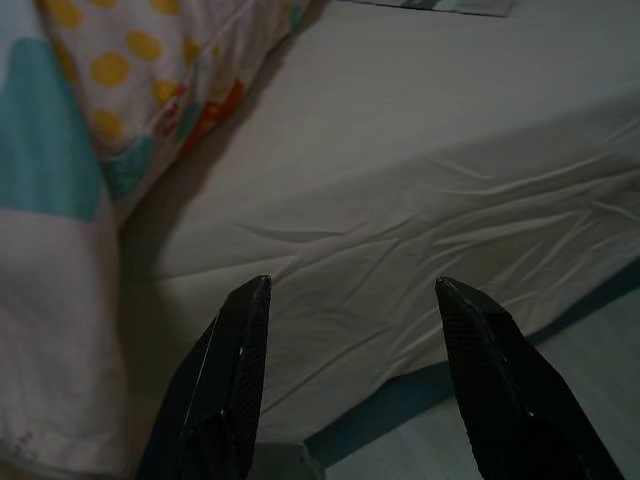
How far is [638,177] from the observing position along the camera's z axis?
331 millimetres

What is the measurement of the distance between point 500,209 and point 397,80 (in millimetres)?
135

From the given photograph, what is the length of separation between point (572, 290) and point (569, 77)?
0.19 metres

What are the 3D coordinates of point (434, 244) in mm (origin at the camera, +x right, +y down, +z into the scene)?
(77, 6, 273)

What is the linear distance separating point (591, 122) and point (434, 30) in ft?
0.63

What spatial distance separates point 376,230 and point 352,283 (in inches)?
1.51

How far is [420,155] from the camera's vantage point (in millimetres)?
258

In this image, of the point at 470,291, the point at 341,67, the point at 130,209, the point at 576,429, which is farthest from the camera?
the point at 341,67

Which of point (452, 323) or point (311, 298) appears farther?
point (311, 298)

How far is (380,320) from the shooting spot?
0.29 metres

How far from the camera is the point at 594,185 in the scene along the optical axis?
1.027ft

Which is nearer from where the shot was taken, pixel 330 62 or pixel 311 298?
pixel 311 298

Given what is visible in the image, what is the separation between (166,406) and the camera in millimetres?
69

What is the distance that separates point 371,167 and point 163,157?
0.400ft

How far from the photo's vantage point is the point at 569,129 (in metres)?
0.29

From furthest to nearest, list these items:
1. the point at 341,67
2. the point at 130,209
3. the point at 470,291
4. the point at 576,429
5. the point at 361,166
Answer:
1. the point at 341,67
2. the point at 361,166
3. the point at 130,209
4. the point at 470,291
5. the point at 576,429

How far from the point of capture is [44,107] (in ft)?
0.42

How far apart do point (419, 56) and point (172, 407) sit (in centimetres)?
37.3

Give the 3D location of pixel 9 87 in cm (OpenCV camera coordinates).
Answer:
(-9.6, -4.6, 12.4)

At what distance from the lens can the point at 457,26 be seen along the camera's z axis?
416 millimetres

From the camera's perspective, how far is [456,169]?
0.26 m

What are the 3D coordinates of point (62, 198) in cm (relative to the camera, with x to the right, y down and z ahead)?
(-7.9, -1.1, 12.3)
